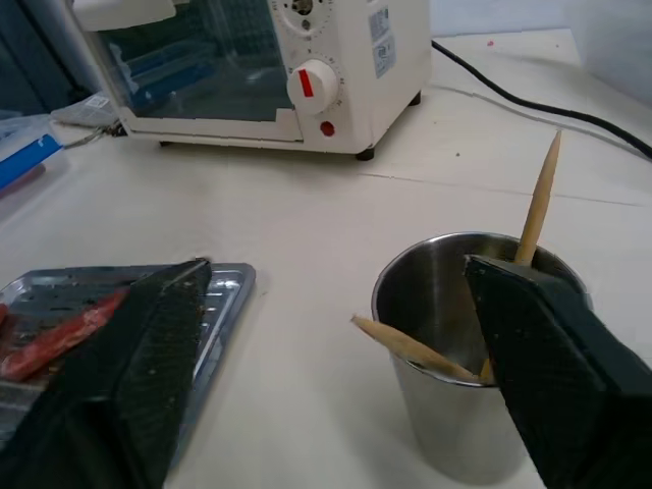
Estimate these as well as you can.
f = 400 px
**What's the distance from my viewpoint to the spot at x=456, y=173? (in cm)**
35.3

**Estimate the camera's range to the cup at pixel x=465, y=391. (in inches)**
4.8

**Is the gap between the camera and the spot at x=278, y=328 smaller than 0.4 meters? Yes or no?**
Yes.

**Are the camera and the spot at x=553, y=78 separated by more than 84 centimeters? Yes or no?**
No.

